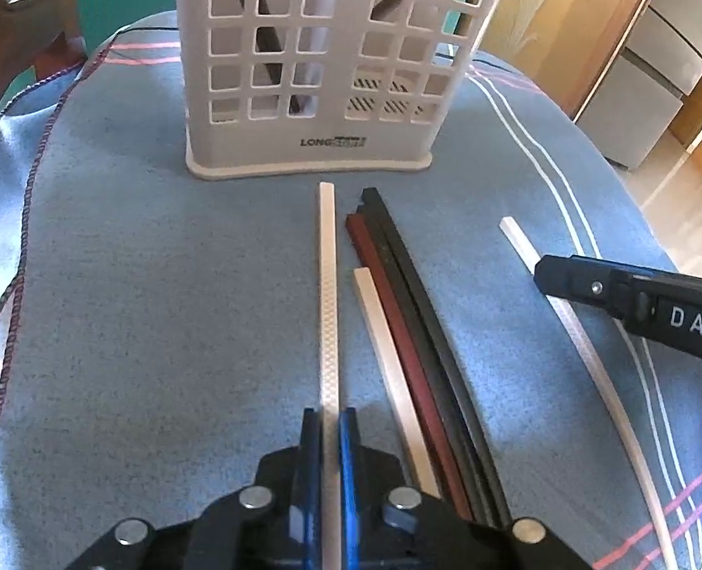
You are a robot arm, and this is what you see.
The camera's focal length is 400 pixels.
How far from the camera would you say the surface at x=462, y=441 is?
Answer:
12.6 cm
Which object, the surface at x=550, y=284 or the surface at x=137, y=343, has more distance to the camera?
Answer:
The surface at x=550, y=284
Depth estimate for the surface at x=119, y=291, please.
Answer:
12.6 cm
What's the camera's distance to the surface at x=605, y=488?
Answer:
12.2 cm
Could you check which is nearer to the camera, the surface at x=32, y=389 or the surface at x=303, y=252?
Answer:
The surface at x=32, y=389
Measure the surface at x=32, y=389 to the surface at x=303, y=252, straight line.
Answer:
11.5 cm
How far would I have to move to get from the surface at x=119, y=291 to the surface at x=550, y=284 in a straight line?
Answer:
17.8 cm
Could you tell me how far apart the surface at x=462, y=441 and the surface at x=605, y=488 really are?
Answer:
7.2 cm
